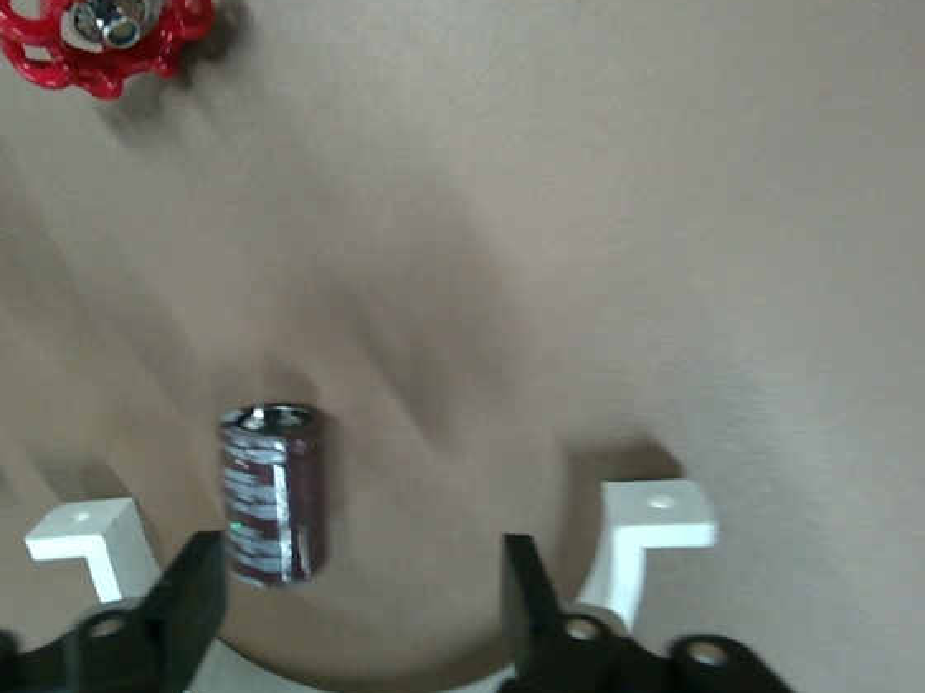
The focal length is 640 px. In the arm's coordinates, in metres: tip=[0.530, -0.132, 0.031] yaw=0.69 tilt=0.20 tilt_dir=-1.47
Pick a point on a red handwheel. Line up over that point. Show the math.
Red handwheel: pixel (96, 7)
Spot straight below the gripper: (382, 505)
Offset right in the image ≈ -0.054 m
Offset up in the image ≈ 0.138 m
Image right, in the arm's axes = (cos(yaw), sin(yaw)) = (cos(0.69), sin(0.69)) = (0.771, 0.637)
Image up, in the arm's axes = (-sin(yaw), cos(yaw)) = (-0.637, 0.771)
Move = offset right × image right + offset up × image up = -0.054 × (0.771, 0.637) + 0.138 × (-0.637, 0.771) = (-0.130, 0.072) m
Goal = tip + move = (0.530, -0.132) + (-0.130, 0.072) = (0.400, -0.060) m
Distance to move = √((-0.130)² + 0.072²) = 0.149 m
Lined up already (within 0.02 m)? 0.149 ≥ 0.02, so no
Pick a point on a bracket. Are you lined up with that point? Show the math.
Bracket: pixel (658, 515)
Spot straight below the gripper: (382, 505)
Offset right in the image ≈ 0.078 m
Offset up in the image ≈ 0.012 m
Image right, in the arm's axes = (cos(yaw), sin(yaw)) = (cos(0.69), sin(0.69)) = (0.771, 0.637)
Image up, in the arm's axes = (-sin(yaw), cos(yaw)) = (-0.637, 0.771)
Move = offset right × image right + offset up × image up = 0.078 × (0.771, 0.637) + 0.012 × (-0.637, 0.771) = (0.052, 0.059) m
Goal = tip + move = (0.530, -0.132) + (0.052, 0.059) = (0.582, -0.073) m
Distance to move = √(0.052² + 0.059²) = 0.079 m
Lined up (within 0.02 m)? 0.079 ≥ 0.02, so no
